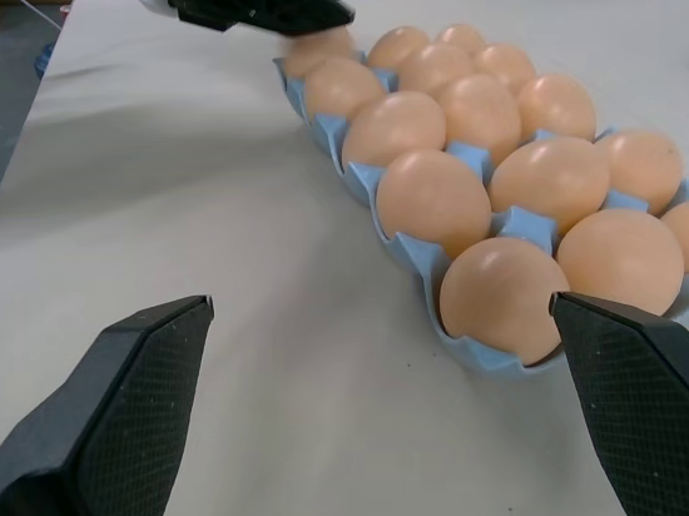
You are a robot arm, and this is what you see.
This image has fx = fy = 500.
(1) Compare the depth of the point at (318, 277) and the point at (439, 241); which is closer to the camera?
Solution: The point at (439, 241).
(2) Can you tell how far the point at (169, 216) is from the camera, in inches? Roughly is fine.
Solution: 9 inches.
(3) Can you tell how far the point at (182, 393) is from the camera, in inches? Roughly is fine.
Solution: 3 inches.
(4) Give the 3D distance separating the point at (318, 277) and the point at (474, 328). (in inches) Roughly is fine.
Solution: 3 inches.
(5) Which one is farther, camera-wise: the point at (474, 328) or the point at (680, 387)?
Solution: The point at (474, 328).
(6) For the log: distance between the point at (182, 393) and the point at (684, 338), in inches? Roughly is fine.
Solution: 3 inches.
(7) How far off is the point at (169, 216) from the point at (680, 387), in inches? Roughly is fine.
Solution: 8 inches.
